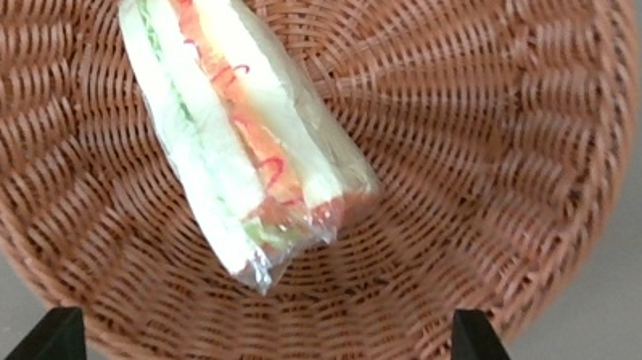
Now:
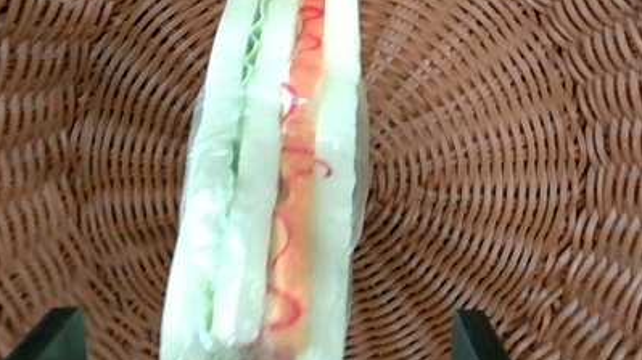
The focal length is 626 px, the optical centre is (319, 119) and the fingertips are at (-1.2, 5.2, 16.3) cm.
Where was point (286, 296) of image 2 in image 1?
[269, 160]
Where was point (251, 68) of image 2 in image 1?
[158, 51]
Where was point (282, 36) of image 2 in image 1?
[167, 16]
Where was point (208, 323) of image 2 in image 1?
[228, 213]
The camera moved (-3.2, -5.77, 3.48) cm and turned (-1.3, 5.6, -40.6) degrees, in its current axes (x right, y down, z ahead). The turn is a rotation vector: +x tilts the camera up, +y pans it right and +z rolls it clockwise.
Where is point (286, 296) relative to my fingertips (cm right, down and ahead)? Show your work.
Same point in image 1: (269, 160)
Lens distortion: small
Corrected for the turn = (269, 160) rotated by (1.3, -5.6, 40.6) degrees = (202, 83)
Parallax in y = 83 - 296 = -213 px
Pixels from centre = 83 - 119 = -36 px
Depth = (focal length * move down - pixels from centre * move ahead) / parallax = (626 * (-5.77) - (-36) * 3.48) / (-213) = (-3612.02 - (-125.28)) / (-213) = -3486.74 / (-213) = 16.4 cm
Right of the camera = (x - centre x) * depth / focal length = (286 - 319) * 16.4 / 626 = -0.9 cm
Down from the camera = (y - centre y) * depth / focal length = (296 - 119) * 16.4 / 626 = 4.6 cm
From the fingertips = (right, down, depth) - fingertips = (-0.9, 4.6, 16.4) - (-1.2, 5.2, 16.3) = (0.3, -0.6, 0.1) cm
Between the fingers? yes
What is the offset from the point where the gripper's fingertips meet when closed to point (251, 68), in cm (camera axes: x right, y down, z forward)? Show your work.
Same point in image 1: (158, 51)
Lens distortion: small
Corrected for the turn = (158, 51) rotated by (1.3, -5.6, 40.6) degrees = (187, -76)
Parallax in y = -76 - 68 = -144 px
Pixels from centre = -76 - 119 = -195 px
Depth = (focal length * move down - pixels from centre * move ahead) / parallax = (626 * (-5.77) - (-195) * 3.48) / (-144) = (-3612.02 - (-678.6)) / (-144) = -2933.42 / (-144) = 20.4 cm
Right of the camera = (x - centre x) * depth / focal length = (251 - 319) * 20.4 / 626 = -2.2 cm
Down from the camera = (y - centre y) * depth / focal length = (68 - 119) * 20.4 / 626 = -1.7 cm
From the fingertips = (right, down, depth) - fingertips = (-2.2, -1.7, 20.4) - (-1.2, 5.2, 16.3) = (-1.0, -6.9, 4.1) cm
Between the fingers? no
